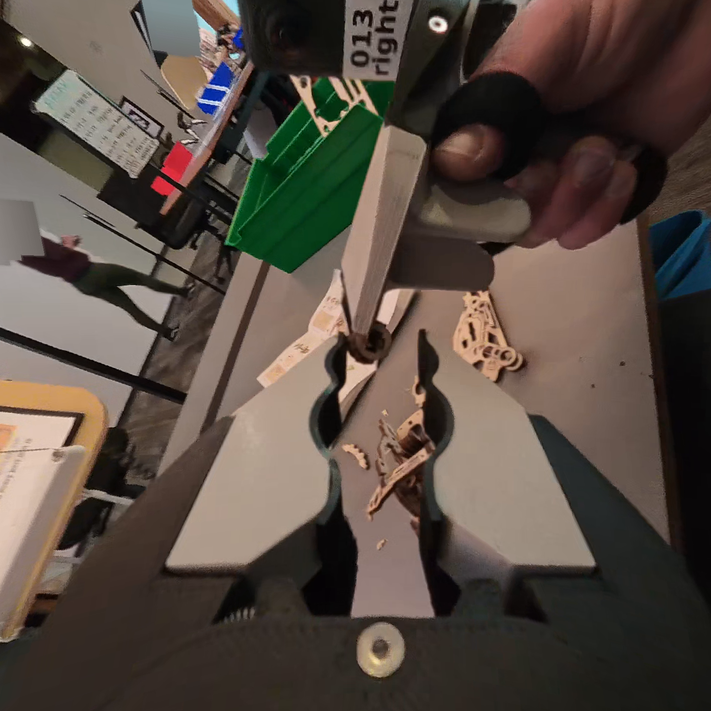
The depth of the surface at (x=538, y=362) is 24.7 cm.
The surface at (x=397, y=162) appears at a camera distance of 12.5 cm.
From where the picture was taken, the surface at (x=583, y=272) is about 25.1 cm away.
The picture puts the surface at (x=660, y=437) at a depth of 17.9 cm.
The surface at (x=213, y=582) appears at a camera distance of 6.0 cm.
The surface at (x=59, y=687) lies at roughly 5.0 cm from the camera.
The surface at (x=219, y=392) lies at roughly 65.9 cm from the camera.
